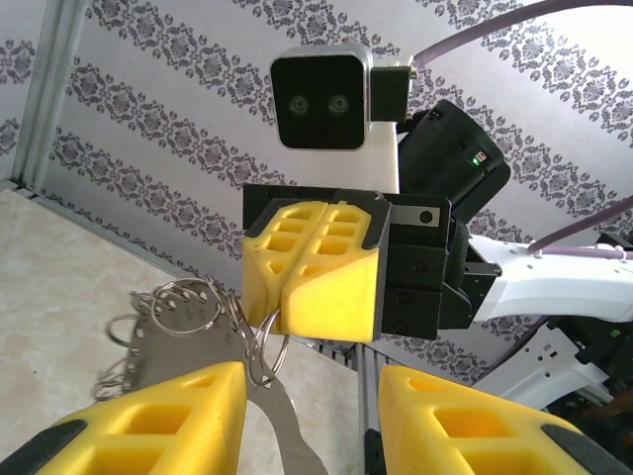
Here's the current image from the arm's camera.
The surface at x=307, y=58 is 0.446 meters above the work surface.
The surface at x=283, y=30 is 0.442 meters above the work surface.
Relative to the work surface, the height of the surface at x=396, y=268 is 0.388 meters.
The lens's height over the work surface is 0.452 meters.
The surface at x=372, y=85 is 0.450 meters above the work surface.
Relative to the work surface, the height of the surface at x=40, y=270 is 0.000 meters.
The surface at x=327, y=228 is 0.400 meters above the work surface.
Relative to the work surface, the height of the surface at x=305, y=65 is 0.443 meters.
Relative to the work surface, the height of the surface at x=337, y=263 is 0.401 meters.
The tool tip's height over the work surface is 0.389 meters.
